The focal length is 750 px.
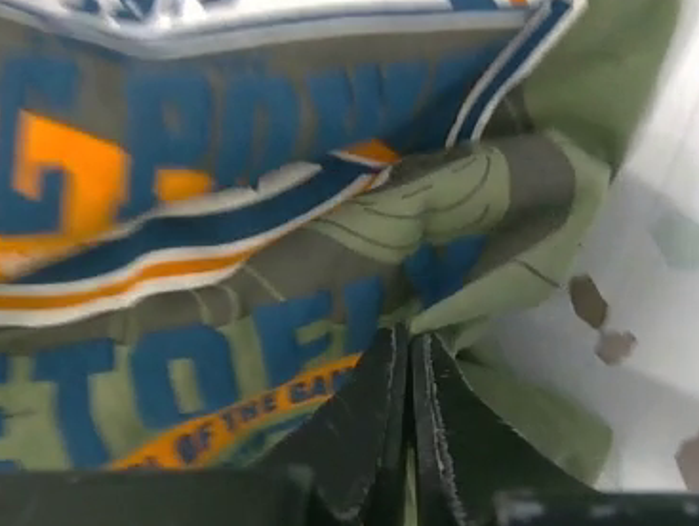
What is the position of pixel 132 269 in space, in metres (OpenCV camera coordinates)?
(-0.039, 0.001, 0.139)

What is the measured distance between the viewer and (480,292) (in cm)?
15.1

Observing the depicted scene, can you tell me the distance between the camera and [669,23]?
16.0 cm

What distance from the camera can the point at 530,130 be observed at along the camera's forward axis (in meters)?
0.163

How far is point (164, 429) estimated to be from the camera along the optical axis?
14.6 centimetres

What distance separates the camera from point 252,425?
15.0 centimetres

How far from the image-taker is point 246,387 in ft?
0.483

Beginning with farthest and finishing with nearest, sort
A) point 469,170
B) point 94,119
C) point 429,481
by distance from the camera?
point 469,170
point 94,119
point 429,481

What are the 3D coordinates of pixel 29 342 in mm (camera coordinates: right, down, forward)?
(-57, 14, 139)

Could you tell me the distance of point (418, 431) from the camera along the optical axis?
94 mm

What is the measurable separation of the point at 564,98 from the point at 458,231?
0.042 meters

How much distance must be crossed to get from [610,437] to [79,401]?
0.401ft

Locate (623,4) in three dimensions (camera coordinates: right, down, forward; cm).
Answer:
(5.8, -5.4, 15.2)

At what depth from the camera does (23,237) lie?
12.3 centimetres

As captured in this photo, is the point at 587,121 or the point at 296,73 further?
the point at 587,121

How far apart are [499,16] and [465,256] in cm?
4.7

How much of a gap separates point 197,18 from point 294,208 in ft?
0.123

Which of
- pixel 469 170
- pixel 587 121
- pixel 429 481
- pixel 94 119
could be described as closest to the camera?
pixel 429 481

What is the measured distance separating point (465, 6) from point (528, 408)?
0.096 metres

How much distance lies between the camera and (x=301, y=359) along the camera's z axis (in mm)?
148

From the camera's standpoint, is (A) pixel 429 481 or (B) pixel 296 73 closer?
(A) pixel 429 481

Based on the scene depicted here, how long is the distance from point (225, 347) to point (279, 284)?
0.61 inches

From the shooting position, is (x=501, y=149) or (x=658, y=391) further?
(x=658, y=391)
